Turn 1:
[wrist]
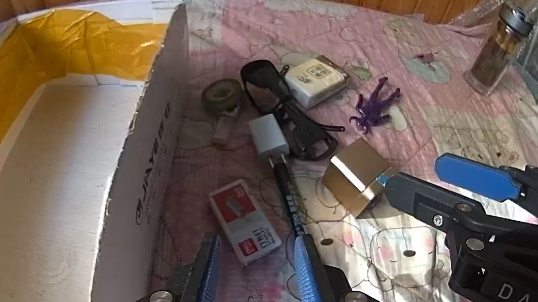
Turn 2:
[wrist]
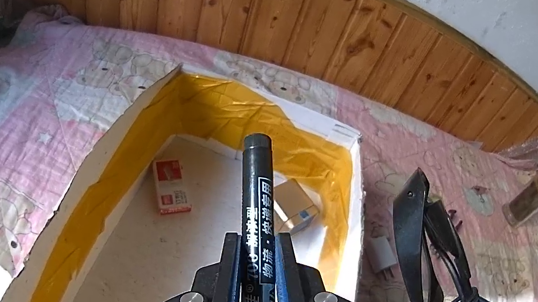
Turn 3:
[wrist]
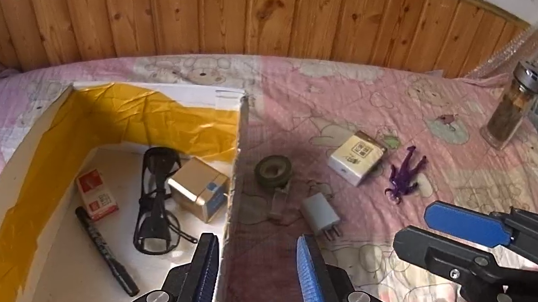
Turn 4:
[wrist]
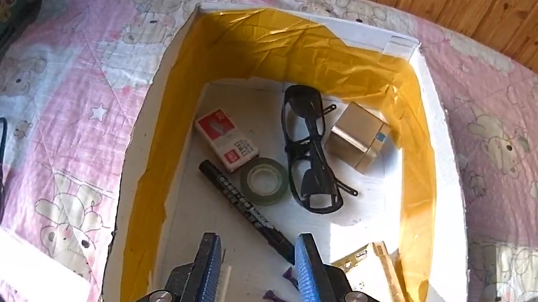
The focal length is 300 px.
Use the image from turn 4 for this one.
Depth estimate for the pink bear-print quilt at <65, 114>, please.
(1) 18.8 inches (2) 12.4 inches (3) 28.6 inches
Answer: 2
